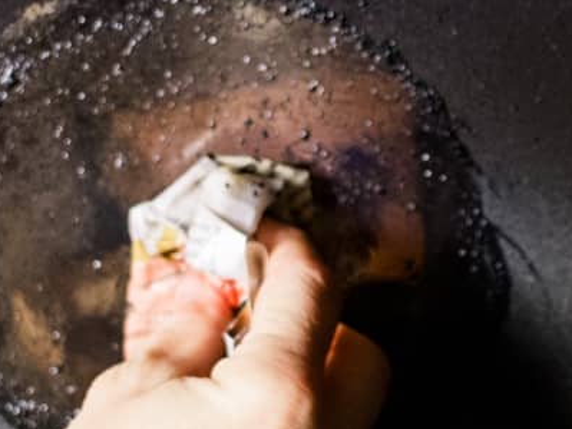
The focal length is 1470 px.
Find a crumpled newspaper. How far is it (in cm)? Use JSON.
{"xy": [208, 241], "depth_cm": 40.5}
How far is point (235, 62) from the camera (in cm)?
44.0
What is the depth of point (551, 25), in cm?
43.3
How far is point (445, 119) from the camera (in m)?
0.439
